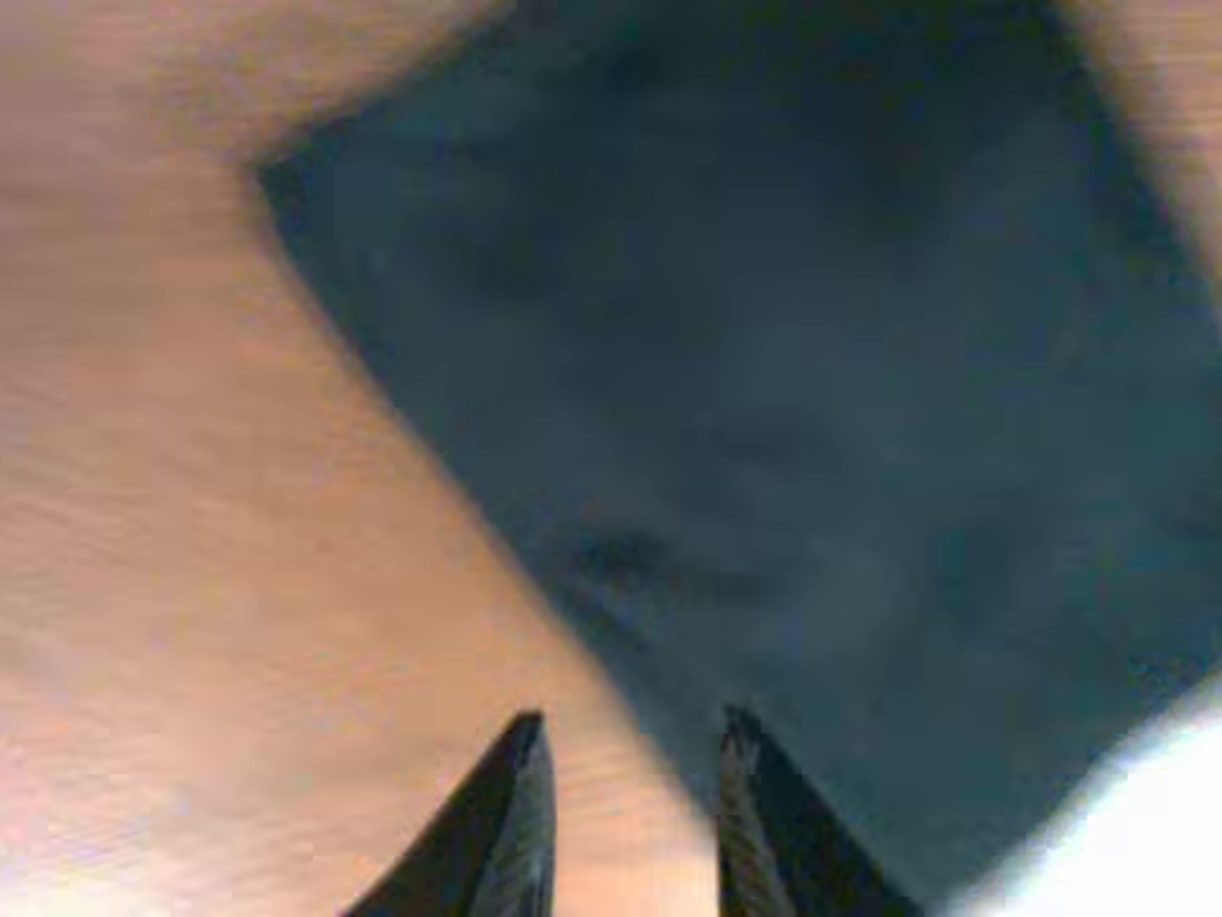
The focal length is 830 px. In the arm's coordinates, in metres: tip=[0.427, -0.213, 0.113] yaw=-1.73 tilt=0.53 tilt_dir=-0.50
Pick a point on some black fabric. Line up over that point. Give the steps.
Black fabric: at (759, 281)
Where the gripper would land: (549, 606)
Offset right in the image ≈ 0.057 m
Offset up in the image ≈ 0.088 m
Image right, in the arm's axes = (cos(yaw), sin(yaw)) = (cos(-1.73), sin(-1.73)) = (-0.159, -0.987)
Image up, in the arm's axes = (-sin(yaw), cos(yaw)) = (0.987, -0.159)
Move = offset right × image right + offset up × image up = 0.057 × (-0.159, -0.987) + 0.088 × (0.987, -0.159) = (0.078, -0.070) m
New position = tip + move = (0.427, -0.213) + (0.078, -0.070) = (0.505, -0.283) m
Distance to move = √(0.078² + (-0.070)²) = 0.105 m
Already lined up (within 0.02 m)? 0.105 ≥ 0.02, so no
